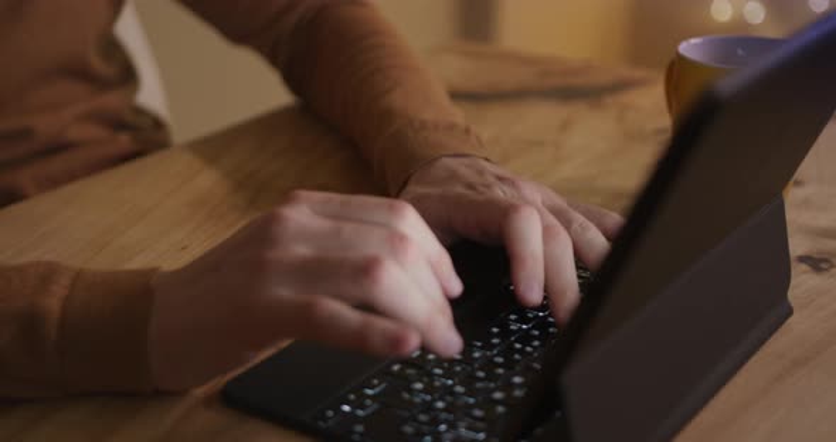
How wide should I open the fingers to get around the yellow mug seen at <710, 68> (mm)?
approximately 95 mm
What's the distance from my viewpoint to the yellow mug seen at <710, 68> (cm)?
approximately 106.3 cm
